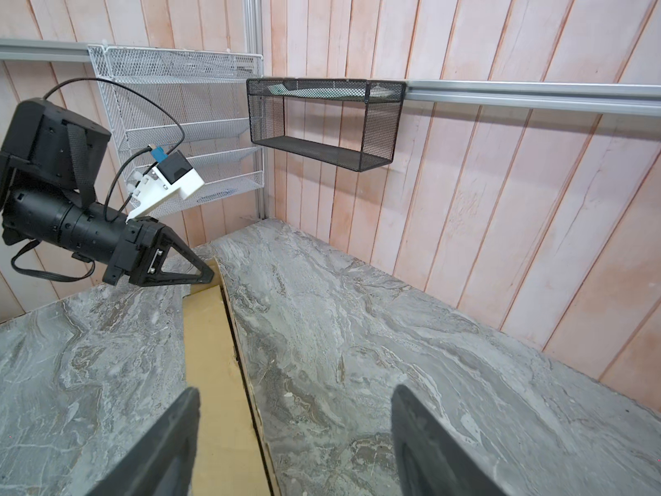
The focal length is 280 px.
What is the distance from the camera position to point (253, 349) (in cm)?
47.5

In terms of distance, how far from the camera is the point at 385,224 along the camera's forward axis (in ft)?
2.211

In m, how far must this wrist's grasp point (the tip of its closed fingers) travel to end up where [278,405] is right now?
0.355

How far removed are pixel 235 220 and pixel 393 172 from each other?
1.697 ft

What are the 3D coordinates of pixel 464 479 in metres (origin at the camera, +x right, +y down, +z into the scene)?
(0.027, 0.045, 0.063)

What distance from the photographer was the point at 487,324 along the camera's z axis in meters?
0.586

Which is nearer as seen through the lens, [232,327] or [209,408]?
[209,408]

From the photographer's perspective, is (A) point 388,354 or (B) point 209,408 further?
(A) point 388,354

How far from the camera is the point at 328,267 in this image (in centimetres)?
69.6

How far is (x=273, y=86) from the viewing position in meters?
0.563

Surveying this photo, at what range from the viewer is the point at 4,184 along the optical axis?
0.213m

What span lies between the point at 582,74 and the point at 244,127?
645 millimetres

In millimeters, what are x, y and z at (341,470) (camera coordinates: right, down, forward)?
(11, 252, 347)

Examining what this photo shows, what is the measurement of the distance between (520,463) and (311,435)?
25.8 cm

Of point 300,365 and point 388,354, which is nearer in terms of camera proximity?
point 300,365

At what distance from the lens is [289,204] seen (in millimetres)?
870

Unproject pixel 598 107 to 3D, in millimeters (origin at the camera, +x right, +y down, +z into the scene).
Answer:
(315, -157, 376)

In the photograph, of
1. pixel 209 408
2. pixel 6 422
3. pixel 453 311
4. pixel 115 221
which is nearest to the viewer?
pixel 209 408

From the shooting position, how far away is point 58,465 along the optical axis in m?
0.303

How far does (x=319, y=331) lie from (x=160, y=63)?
0.575 meters

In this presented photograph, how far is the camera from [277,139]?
2.213ft

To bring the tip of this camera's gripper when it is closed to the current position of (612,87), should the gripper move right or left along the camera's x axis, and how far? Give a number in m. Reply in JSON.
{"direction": "right", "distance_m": 0.335}

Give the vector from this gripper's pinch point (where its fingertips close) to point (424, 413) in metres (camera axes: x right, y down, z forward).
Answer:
(0.039, -0.006, -0.013)

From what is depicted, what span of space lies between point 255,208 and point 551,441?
0.826m

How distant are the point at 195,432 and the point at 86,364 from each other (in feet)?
1.644

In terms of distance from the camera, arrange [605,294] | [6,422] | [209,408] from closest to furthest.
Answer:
[209,408], [6,422], [605,294]

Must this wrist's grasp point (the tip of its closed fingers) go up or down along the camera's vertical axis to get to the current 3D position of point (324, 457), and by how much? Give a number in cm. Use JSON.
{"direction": "down", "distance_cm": 19.7}
